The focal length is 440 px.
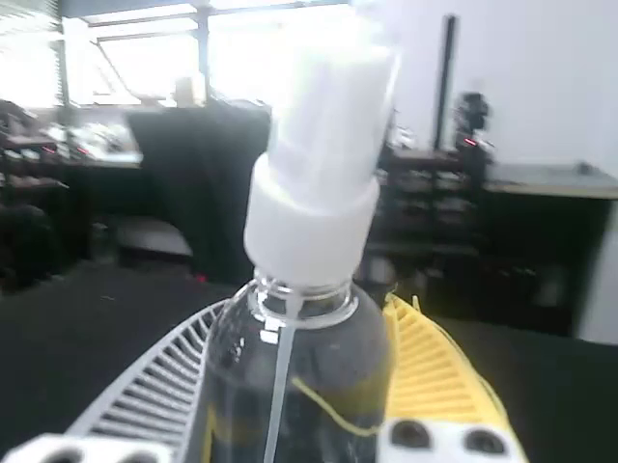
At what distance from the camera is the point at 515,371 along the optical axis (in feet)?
1.266

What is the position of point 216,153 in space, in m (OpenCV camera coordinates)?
(-0.132, -0.120, 0.708)

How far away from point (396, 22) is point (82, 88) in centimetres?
173.1

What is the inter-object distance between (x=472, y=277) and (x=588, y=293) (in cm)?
43.0

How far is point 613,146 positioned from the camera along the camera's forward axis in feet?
5.773

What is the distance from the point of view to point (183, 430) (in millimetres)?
83

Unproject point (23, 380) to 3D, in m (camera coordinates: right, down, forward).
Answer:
(-0.225, 0.125, 0.359)

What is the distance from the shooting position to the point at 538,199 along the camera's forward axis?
1.634m

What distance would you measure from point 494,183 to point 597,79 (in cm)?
60.2

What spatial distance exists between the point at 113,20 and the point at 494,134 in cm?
206.3

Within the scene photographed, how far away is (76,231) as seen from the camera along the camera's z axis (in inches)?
75.02

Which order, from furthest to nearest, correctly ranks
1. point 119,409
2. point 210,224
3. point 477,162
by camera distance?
point 477,162 → point 210,224 → point 119,409

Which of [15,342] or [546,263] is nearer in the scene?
[15,342]

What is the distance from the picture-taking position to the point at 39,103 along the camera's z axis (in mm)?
2404

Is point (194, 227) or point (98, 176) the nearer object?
point (194, 227)

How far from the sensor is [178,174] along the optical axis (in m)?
0.707

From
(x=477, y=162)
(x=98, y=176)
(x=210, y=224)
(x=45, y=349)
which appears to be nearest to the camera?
(x=45, y=349)

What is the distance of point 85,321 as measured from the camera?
0.468m

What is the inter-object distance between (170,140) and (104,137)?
1.874 metres

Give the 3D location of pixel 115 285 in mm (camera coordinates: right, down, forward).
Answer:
(-237, 74, 570)

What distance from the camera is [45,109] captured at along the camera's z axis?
7.832ft

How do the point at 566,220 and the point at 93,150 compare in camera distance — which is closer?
the point at 566,220

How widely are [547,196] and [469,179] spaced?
1.725 ft
